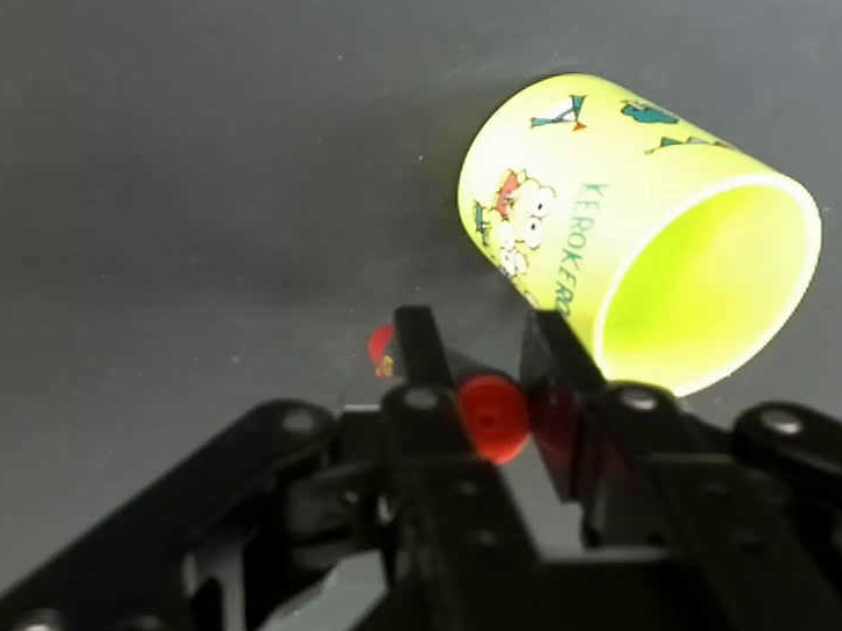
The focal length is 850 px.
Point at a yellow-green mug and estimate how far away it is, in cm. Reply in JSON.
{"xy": [649, 234], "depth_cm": 25.0}
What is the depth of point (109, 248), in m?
0.30
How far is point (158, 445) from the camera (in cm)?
35.5
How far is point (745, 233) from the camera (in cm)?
29.8
